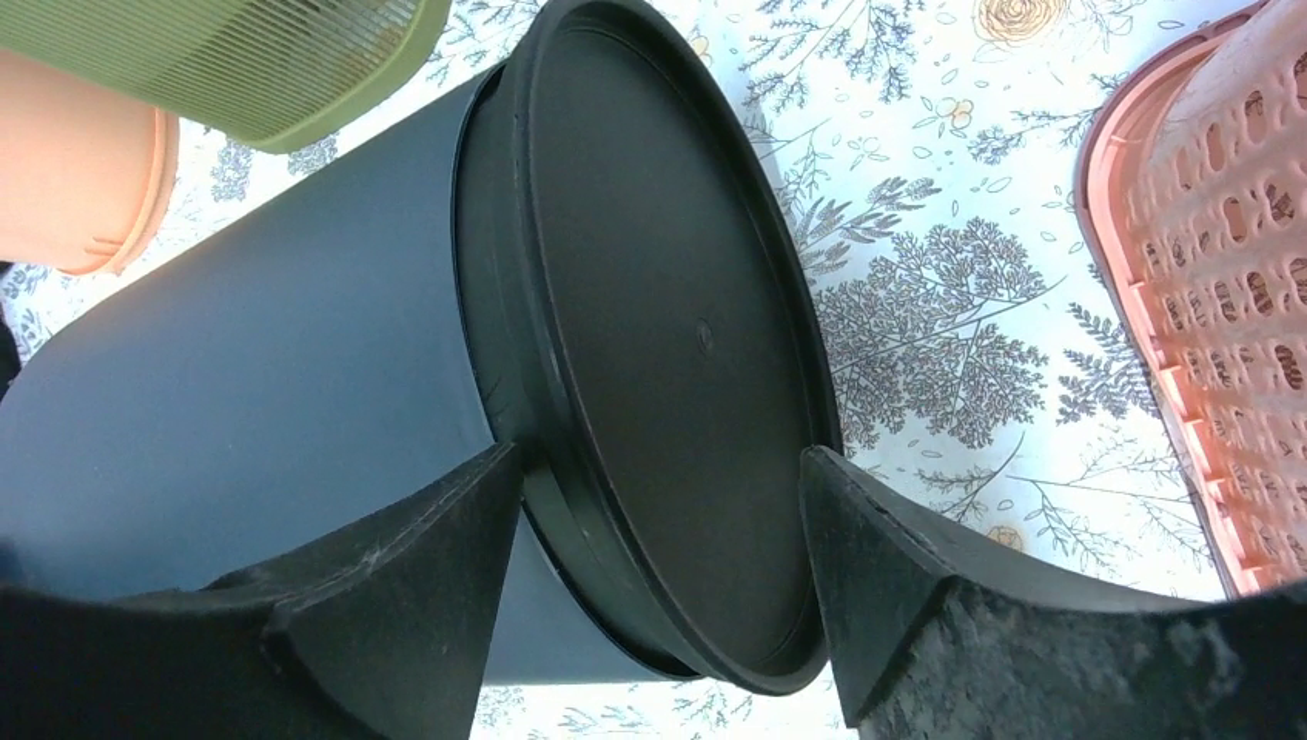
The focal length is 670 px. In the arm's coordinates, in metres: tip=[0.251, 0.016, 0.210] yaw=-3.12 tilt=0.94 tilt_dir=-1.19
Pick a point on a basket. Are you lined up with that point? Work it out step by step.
Basket: at (270, 68)
Going straight down, the gripper lands at: (656, 459)
Error right in the picture ≈ -0.335 m
Error up in the picture ≈ 0.208 m
Picture right, in the arm's axes = (cos(yaw), sin(yaw)) = (cos(-3.12), sin(-3.12)) = (-1.000, -0.022)
Picture up, in the arm's axes = (-sin(yaw), cos(yaw)) = (0.022, -1.000)
Move = error right * picture right + error up * picture up = -0.335 * (-1.000, -0.022) + 0.208 * (0.022, -1.000) = (0.340, -0.201) m
Target = tip + move = (0.251, 0.016) + (0.340, -0.201) = (0.591, -0.185) m
Length of the move = sqrt(0.340^2 + (-0.201)^2) = 0.395 m
Lined up (within 0.02 m)? 0.395 >= 0.02, so no
